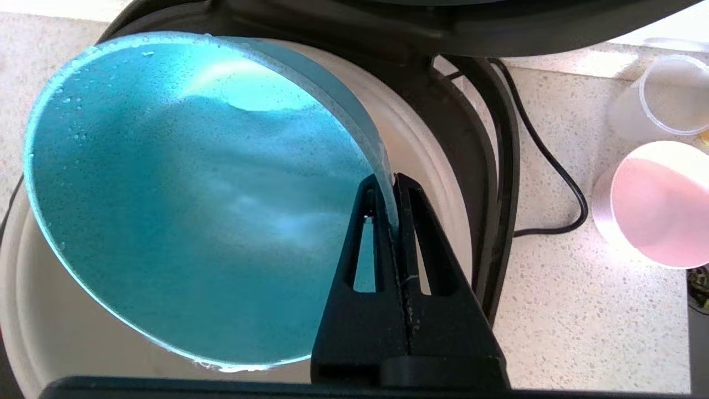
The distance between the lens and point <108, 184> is 129 millimetres.
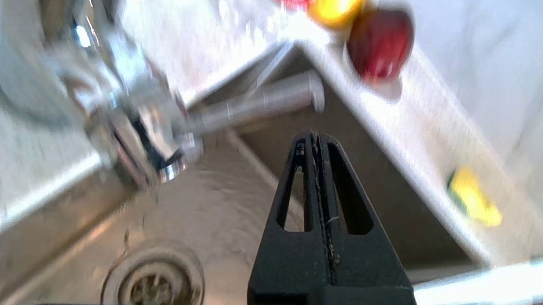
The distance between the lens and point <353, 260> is 72 millimetres.
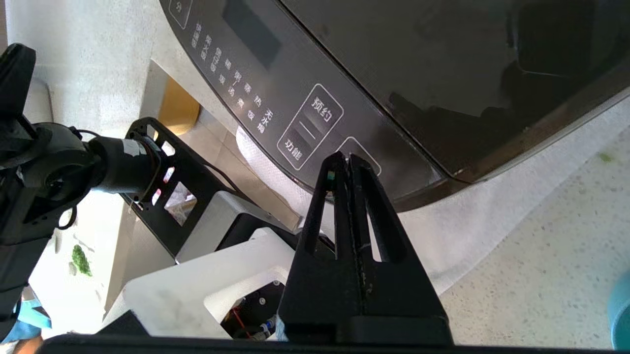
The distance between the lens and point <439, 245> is 324 millimetres.
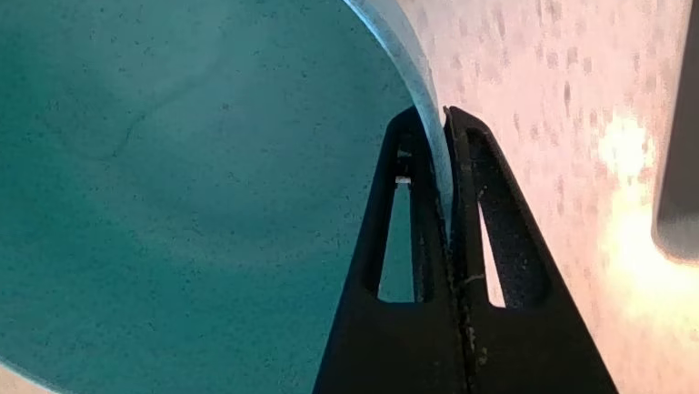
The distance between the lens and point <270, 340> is 156 millimetres.
